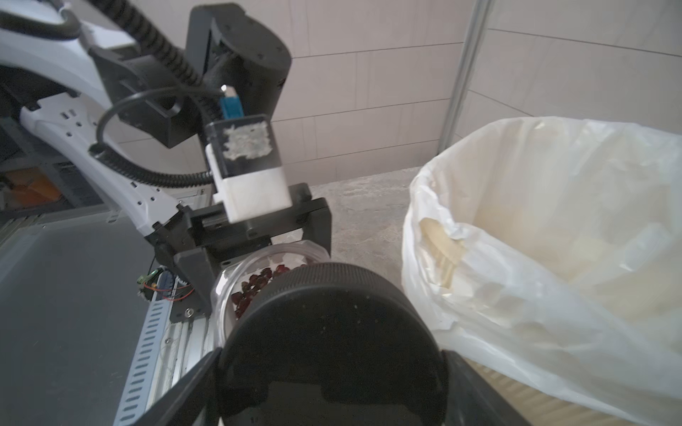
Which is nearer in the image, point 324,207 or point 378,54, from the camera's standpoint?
point 324,207

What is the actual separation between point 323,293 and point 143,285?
58.0 centimetres

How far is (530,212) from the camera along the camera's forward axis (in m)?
0.303

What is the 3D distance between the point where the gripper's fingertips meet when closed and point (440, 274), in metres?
0.104

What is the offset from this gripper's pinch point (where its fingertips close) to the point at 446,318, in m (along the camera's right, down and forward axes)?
(0.082, 0.012, 0.076)

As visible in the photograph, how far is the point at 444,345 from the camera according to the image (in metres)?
0.168

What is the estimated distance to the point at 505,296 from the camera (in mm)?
122

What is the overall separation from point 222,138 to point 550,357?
191 mm

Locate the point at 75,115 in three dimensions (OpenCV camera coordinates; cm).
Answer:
(-32.1, -13.1, 30.1)

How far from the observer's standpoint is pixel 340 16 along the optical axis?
1.839ft

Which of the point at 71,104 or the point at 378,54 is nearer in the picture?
the point at 71,104

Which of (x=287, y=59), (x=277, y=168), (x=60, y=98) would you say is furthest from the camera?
(x=60, y=98)

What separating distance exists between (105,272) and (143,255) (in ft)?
0.245

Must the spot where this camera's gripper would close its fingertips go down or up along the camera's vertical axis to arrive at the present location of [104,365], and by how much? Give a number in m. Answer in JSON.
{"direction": "down", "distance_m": 0.163}

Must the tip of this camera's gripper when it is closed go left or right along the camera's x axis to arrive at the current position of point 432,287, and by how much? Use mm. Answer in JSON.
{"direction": "right", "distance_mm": 70}

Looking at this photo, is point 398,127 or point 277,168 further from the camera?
point 398,127

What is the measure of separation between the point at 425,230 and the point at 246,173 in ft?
0.388

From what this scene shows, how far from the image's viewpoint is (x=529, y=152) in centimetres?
27.7

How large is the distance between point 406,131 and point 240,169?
2.462 feet

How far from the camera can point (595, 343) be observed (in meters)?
0.102

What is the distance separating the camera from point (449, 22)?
1.985 feet

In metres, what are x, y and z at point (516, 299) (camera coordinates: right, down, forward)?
(0.092, 0.034, 0.118)

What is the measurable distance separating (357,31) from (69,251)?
0.860 metres

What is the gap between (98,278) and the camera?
517mm

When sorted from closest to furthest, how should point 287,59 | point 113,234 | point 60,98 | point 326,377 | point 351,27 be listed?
point 326,377, point 287,59, point 60,98, point 351,27, point 113,234

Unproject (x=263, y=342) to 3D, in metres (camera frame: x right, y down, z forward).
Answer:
(-0.022, 0.035, 0.078)

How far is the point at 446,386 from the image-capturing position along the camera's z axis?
0.081 meters
